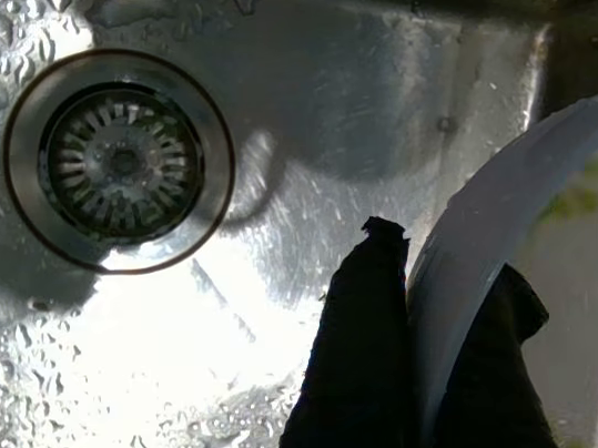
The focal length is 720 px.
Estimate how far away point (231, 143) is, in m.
0.408
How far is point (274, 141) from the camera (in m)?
0.416
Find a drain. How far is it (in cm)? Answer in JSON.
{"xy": [117, 130], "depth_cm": 39.0}
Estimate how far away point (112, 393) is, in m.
0.423
